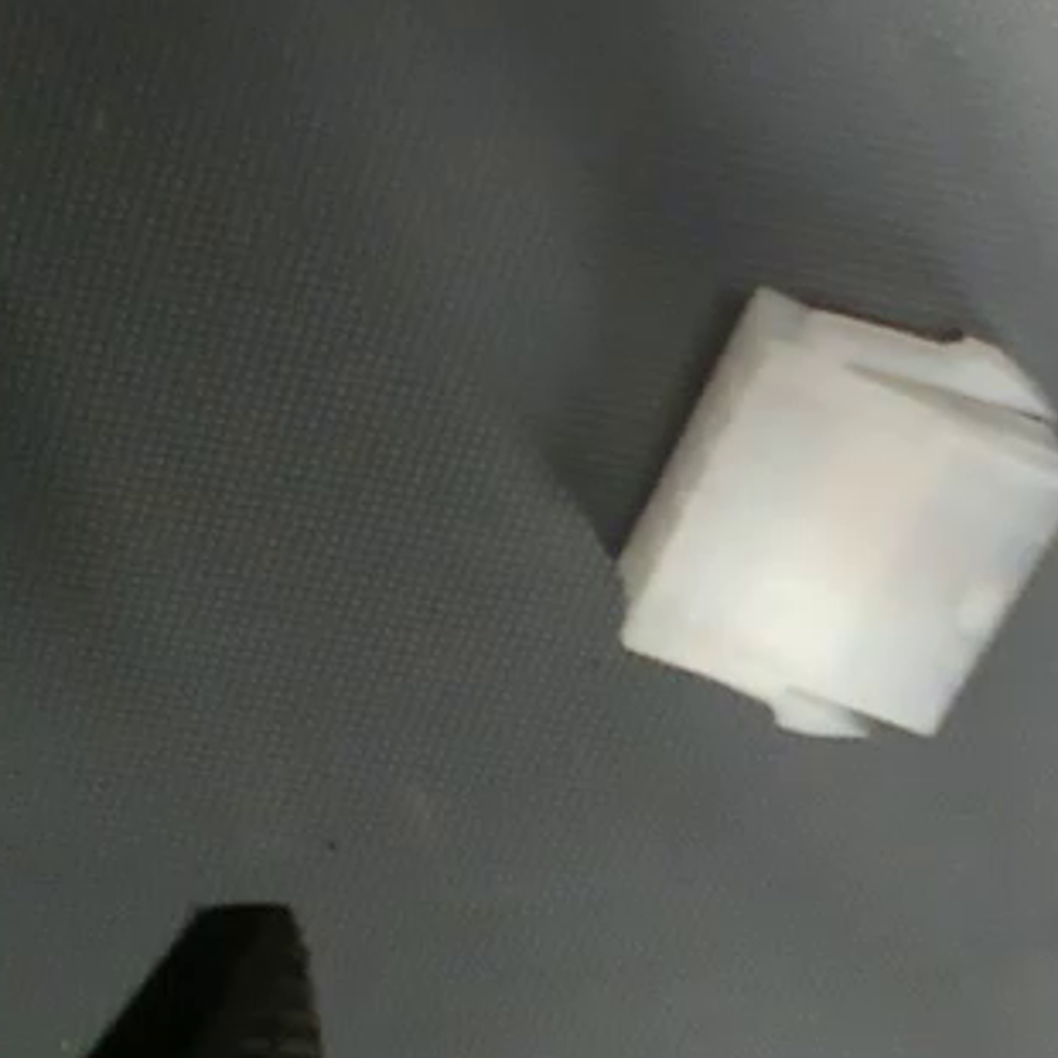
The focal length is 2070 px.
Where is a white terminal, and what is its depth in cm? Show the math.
Pixel: (865, 489)
Edges: (762, 701), (941, 344)
Apparent span = √((941 − 762)² + (701 − 344)²) = 399 px
Real span ≈ 2.8 cm
Distance = focal length × real span ÷ apparent span = 2070 × 2.8 ÷ 399 = 14.5 cm
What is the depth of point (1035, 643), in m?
0.15
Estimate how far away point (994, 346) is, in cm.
14.4
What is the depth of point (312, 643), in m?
0.15
